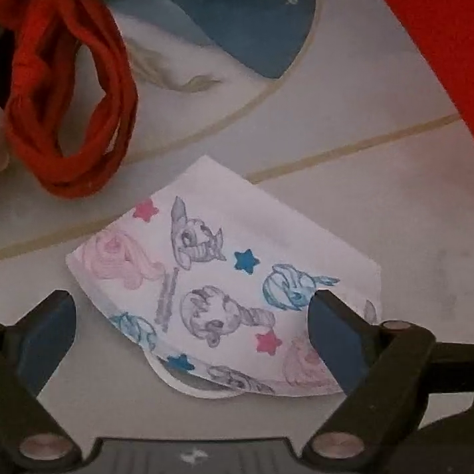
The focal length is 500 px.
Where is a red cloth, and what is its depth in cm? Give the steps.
Location: (51, 18)
Endpoints: (9, 99), (128, 62)
Size in the image = sqrt((128 - 9)^2 + (99 - 62)^2) = 125 px
True size: about 4.4 cm
Depth = focal length * true size / size in the image = 500 * 4.4 / 125 = 17.6 cm
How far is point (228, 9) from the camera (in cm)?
22.9
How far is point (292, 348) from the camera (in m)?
0.164
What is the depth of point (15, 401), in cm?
6.9
